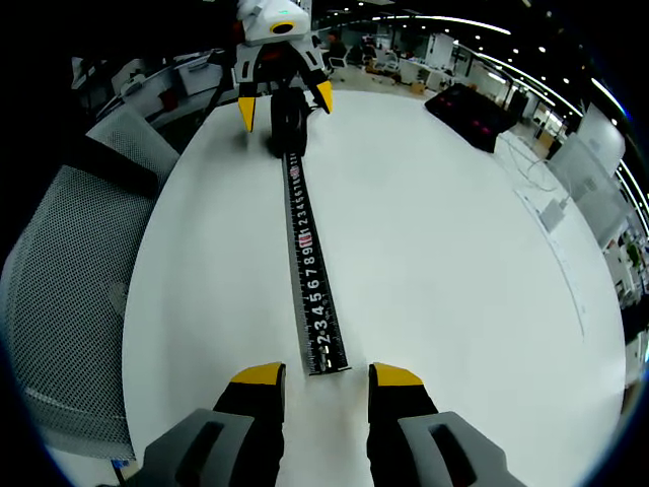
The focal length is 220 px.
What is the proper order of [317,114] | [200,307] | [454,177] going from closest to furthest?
[200,307], [454,177], [317,114]

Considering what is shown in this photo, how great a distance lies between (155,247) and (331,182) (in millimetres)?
206

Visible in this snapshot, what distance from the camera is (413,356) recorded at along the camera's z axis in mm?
135

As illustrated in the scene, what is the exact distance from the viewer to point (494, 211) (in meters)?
0.219

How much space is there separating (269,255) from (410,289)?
0.119 m

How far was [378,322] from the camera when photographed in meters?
0.149

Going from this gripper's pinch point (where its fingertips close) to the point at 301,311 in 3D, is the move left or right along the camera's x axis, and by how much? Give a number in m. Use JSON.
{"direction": "left", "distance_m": 0.021}

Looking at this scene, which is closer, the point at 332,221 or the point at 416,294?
the point at 416,294

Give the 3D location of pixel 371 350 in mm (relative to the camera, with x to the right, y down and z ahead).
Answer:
(32, 64, 138)

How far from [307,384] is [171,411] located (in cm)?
11.3

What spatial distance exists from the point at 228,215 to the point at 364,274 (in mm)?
144

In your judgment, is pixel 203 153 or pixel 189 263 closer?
pixel 189 263

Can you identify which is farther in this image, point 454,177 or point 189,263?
point 454,177

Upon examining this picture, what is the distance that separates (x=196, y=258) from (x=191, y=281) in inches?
0.94

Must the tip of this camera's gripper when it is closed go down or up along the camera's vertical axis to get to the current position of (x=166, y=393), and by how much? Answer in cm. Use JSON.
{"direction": "down", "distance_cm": 4.2}

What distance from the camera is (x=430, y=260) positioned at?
177mm

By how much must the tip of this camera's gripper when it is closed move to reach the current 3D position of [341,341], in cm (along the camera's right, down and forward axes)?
(0.6, -0.8, 0.7)

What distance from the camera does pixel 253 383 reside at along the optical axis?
8.2 centimetres

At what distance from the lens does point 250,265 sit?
0.171 m

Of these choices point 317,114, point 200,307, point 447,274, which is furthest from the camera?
point 317,114

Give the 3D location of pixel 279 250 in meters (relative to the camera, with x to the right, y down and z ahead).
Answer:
(-0.039, -0.007, 0.179)

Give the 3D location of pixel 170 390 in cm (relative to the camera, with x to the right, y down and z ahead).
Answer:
(-11.9, 10.1, 11.1)

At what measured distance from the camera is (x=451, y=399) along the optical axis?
0.380 ft

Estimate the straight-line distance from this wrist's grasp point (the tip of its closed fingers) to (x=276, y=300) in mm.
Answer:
59

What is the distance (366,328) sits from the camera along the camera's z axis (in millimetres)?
146

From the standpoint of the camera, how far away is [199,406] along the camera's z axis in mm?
108

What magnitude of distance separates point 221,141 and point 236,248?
0.783 ft
